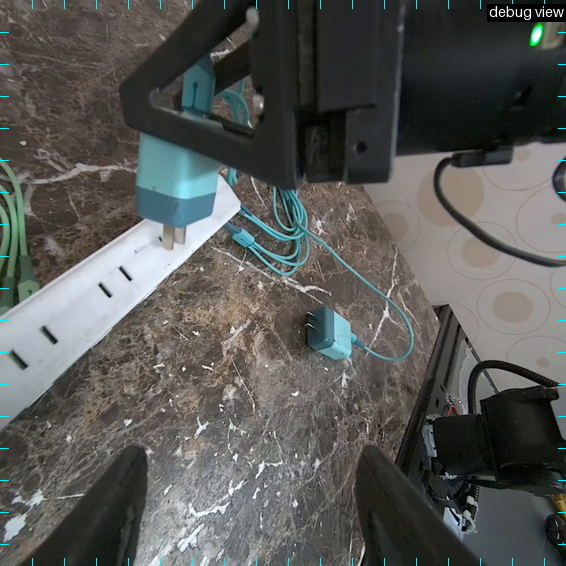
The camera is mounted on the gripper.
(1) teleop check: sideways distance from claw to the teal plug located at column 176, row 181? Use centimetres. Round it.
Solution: left by 3 centimetres
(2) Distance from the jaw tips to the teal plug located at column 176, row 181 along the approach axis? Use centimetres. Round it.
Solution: 8 centimetres
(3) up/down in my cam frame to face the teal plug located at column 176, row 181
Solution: up
